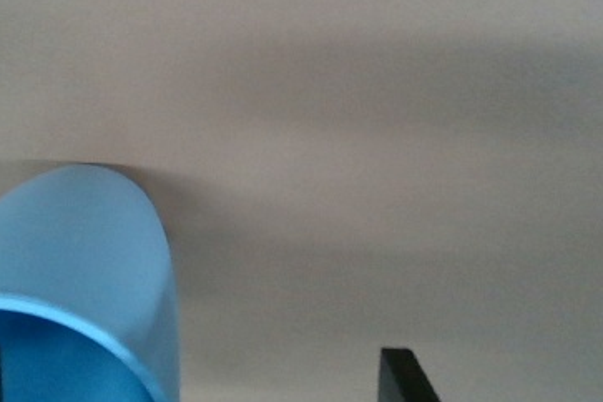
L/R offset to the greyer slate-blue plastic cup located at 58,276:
Left 2.9 cm.
